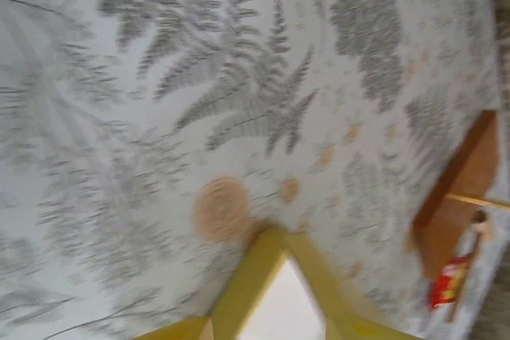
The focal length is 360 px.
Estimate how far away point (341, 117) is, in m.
0.267
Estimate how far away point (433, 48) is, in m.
0.338
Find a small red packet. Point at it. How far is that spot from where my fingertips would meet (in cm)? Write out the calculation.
Where the fingertips would meet: at (269, 332), depth ~ 9.4 cm
Small red packet: at (445, 288), depth ~ 49.5 cm
Ahead = object depth - fingertip depth = 49.5 - 9.4 = 40.1 cm
Right of the fingertips ~ 25.4 cm
Down from the fingertips ~ 8.7 cm
Straight-line distance = sqrt(ahead**2 + right**2 + down**2) = sqrt(40.1**2 + 25.4**2 + 8.7**2) = 48.3 cm
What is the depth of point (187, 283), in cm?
20.8
